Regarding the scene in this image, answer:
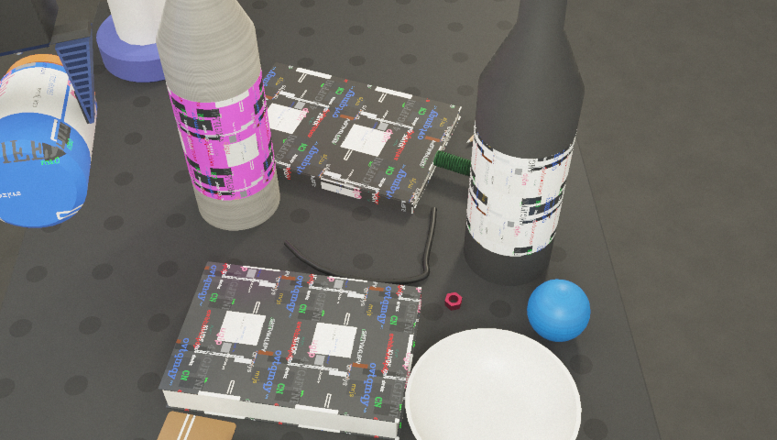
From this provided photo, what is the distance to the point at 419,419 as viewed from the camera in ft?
2.038

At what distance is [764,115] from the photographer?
1783 mm

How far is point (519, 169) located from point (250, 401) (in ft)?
0.852

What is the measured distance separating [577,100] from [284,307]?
27.6 centimetres

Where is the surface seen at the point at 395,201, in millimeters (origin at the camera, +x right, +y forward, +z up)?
(6, 779, 17)

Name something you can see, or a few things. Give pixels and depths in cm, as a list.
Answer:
- book (296, 350): 65.1 cm
- jar (42, 144): 54.0 cm

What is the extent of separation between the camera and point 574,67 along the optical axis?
0.587 meters

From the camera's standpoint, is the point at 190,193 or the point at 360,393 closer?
the point at 360,393

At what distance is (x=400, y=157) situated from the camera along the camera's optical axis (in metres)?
0.813

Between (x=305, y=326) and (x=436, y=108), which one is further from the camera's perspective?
(x=436, y=108)

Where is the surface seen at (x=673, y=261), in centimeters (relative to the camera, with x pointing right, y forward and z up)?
(50.9, 152.5, -7.5)

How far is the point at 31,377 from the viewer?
2.198 ft

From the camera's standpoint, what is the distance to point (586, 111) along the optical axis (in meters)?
1.798

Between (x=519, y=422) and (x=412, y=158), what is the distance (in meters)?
0.284

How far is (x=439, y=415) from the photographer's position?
2.092ft

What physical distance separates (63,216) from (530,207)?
336mm

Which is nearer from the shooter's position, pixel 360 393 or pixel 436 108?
pixel 360 393

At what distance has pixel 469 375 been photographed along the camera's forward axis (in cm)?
65.9
